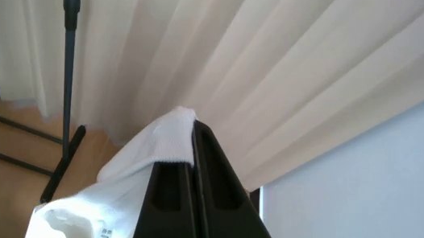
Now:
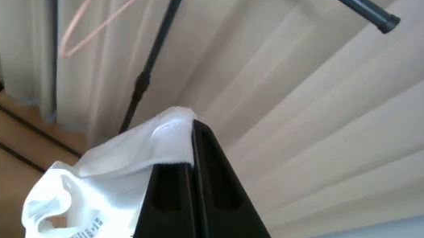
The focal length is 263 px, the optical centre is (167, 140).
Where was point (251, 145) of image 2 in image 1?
[217, 75]
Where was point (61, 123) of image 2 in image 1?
[7, 100]
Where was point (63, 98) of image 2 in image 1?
[0, 67]
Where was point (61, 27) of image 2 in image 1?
out of view
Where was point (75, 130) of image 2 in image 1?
[25, 106]
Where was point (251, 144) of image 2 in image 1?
[217, 74]
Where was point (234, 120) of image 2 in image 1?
[193, 50]
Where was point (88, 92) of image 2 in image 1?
[27, 54]
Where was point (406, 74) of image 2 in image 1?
out of view
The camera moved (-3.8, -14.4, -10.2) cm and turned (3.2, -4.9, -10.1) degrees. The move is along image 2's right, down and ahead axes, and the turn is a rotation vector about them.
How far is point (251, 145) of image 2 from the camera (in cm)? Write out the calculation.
Same point in image 1: (217, 75)
Lens distortion: small
Corrected for the turn = (217, 75) rotated by (-3.2, 4.9, 10.1) degrees = (249, 101)
Disparity in y = 101 - 145 = -44 px
Pixels from centre = 101 - 140 = -39 px
Depth = (focal length * move down - pixels from centre * move ahead) / disparity = (263 * (-14.4) - (-39) * (-10.2)) / (-44) = (-3787.2 - 397.8) / (-44) = -4185 / (-44) = 95.1 cm
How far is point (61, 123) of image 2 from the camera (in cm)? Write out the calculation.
Same point in image 1: (7, 100)
Lens distortion: small
Corrected for the turn = (7, 100) rotated by (-3.2, 4.9, 10.1) degrees = (45, 92)
Disparity in y = 92 - 123 = -31 px
Pixels from centre = 92 - 140 = -48 px
Depth = (focal length * move down - pixels from centre * move ahead) / disparity = (263 * (-14.4) - (-48) * (-10.2)) / (-31) = (-3787.2 - 489.6) / (-31) = -4276.8 / (-31) = 138.0 cm
